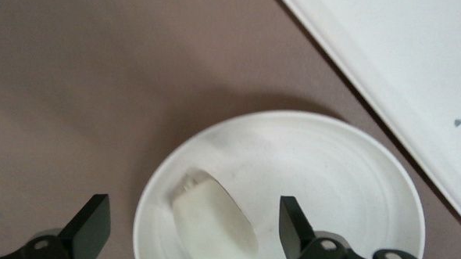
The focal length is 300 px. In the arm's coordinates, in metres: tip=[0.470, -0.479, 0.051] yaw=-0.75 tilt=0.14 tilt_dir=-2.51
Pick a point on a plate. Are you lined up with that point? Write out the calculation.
Plate: at (354, 191)
Going straight down, the gripper lands at: (200, 171)
Error right in the picture ≈ 0.110 m
Error up in the picture ≈ -0.017 m
Picture right, in the arm's axes = (cos(yaw), sin(yaw)) = (cos(-0.75), sin(-0.75)) = (0.732, -0.682)
Picture up, in the arm's axes = (-sin(yaw), cos(yaw)) = (0.682, 0.732)
Move = error right × picture right + error up × picture up = 0.110 × (0.732, -0.682) + (-0.017) × (0.682, 0.732) = (0.069, -0.087) m
Goal = tip + move = (0.470, -0.479) + (0.069, -0.087) = (0.539, -0.566) m
Distance to move = √(0.069² + (-0.087)²) = 0.111 m
Lined up (within 0.02 m)? 0.111 ≥ 0.02, so no
